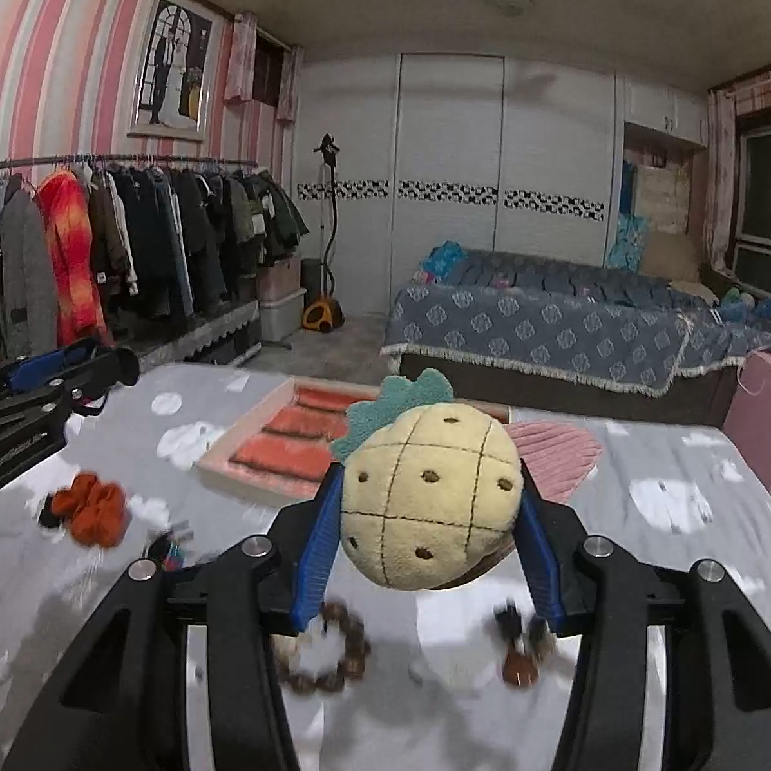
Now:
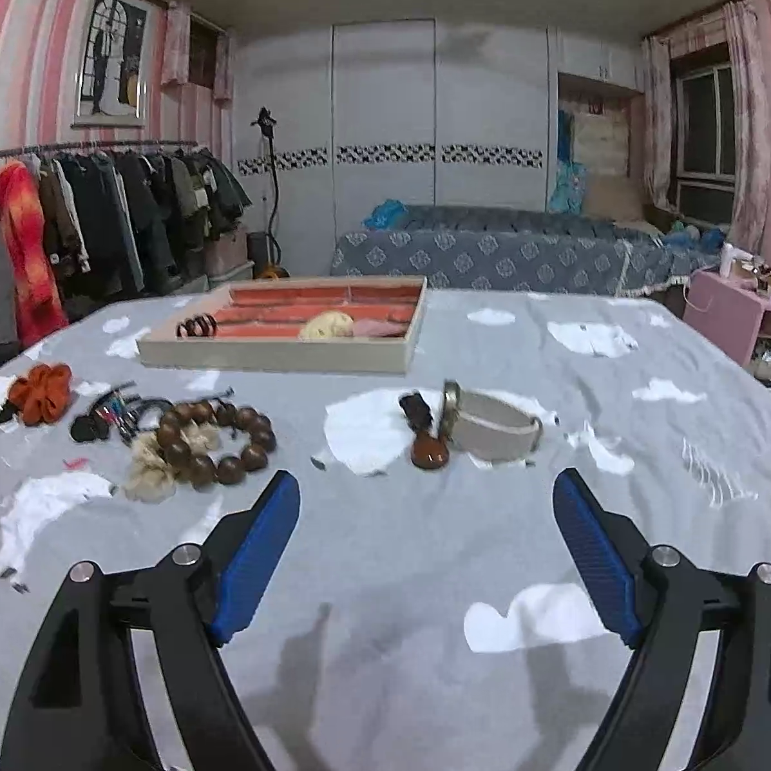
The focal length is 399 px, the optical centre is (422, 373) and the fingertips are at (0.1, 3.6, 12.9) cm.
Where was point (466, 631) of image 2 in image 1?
out of view
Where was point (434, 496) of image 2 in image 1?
[524, 720]
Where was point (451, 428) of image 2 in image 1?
[540, 643]
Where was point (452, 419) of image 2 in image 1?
[541, 633]
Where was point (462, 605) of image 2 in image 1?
out of view
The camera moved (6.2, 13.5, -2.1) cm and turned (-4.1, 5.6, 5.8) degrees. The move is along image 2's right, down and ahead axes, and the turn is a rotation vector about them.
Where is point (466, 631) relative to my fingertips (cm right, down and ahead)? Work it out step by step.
Match in image 1: out of view, so can't triangulate
Depth: about 14.4 cm
Right of the camera: about 1.9 cm
Down from the camera: about 11.1 cm
Offset = (right, down, depth) - fingertips = (1.9, 11.1, 14.4) - (0.1, 3.6, 12.9) = (1.8, 7.5, 1.5) cm
Between the fingers? no
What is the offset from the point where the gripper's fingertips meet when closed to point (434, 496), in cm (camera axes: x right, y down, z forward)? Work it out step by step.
Match in image 1: (524, 720)
Lens distortion: too large to triangulate
Depth: about 22.5 cm
Right of the camera: about 0.7 cm
Down from the camera: about 7.2 cm
Offset = (right, down, depth) - fingertips = (0.7, 7.2, 22.5) - (0.1, 3.6, 12.9) = (0.6, 3.6, 9.6) cm
Between the fingers? no
